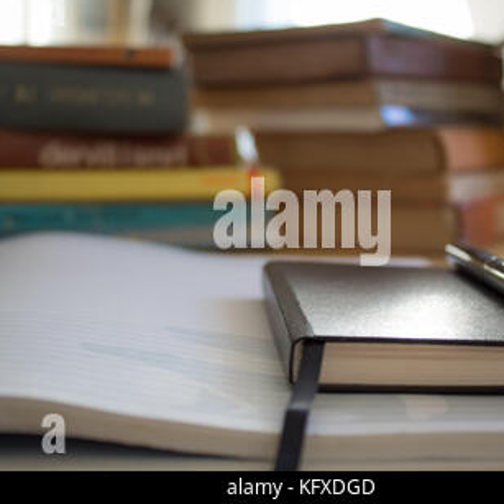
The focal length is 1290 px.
the black leather cover depth (from camera): 49.3 centimeters
the brown book at x=337, y=56 distance to camera: 74.4 centimeters
the stack of book at x=371, y=122 depth: 73.6 centimeters
pixel x=33, y=220 depth value: 71.7 centimeters
distance the black leather cover at x=412, y=314 to pixel x=319, y=40: 30.1 centimeters
estimated depth of pixel x=261, y=105: 79.4 centimeters
